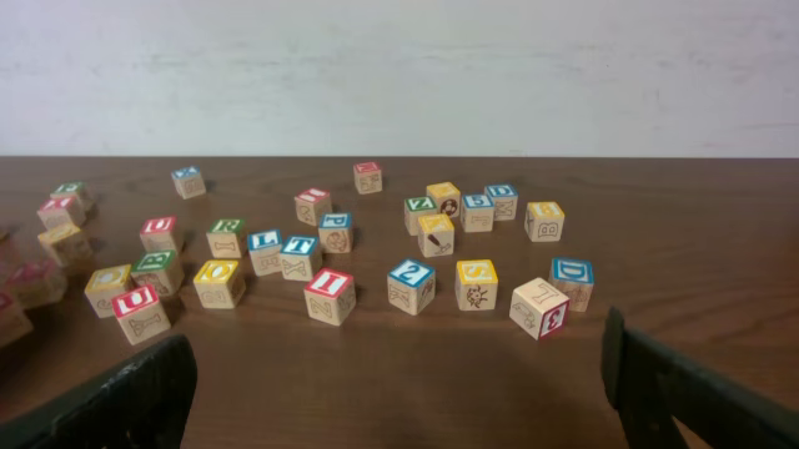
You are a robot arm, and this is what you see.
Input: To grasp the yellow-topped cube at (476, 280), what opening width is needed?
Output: The yellow-topped cube at (476, 280): about 3.3 cm.
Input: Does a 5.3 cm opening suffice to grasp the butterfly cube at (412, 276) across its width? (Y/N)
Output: Y.
